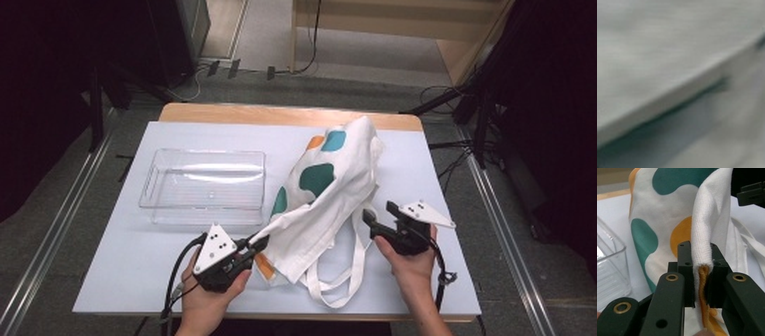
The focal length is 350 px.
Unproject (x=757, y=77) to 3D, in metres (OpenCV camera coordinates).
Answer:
(0.054, -0.004, 0.246)

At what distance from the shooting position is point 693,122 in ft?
0.718

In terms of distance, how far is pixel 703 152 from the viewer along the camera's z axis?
0.199 metres

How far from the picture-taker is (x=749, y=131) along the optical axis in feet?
0.687

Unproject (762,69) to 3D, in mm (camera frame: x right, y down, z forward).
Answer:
(59, -10, 253)

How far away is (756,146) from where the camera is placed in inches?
7.98

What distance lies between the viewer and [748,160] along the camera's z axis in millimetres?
195

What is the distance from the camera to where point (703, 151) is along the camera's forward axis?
200 millimetres

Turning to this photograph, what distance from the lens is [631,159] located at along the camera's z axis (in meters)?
0.203

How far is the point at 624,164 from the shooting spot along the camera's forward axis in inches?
7.91

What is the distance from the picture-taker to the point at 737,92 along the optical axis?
0.235 metres
